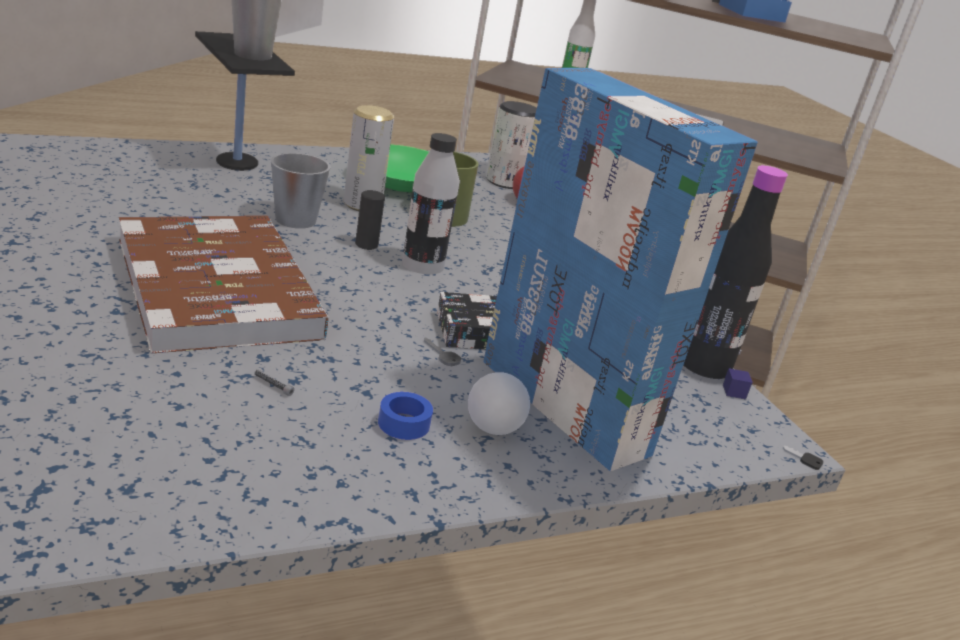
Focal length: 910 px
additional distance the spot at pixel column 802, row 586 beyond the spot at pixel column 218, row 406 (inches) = 45.1
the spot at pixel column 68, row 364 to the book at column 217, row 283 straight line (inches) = 6.8
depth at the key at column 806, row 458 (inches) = 34.7
